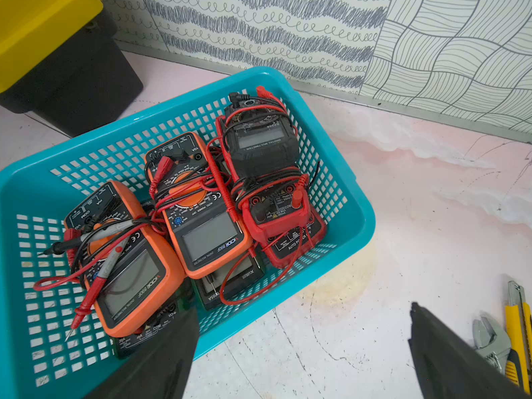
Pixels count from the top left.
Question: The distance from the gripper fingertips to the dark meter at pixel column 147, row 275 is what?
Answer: 20.8 cm

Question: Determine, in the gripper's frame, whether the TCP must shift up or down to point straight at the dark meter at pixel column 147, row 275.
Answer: down

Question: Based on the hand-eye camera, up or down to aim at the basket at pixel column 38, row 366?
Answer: down

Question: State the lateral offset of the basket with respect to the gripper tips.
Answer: 23.2 cm left

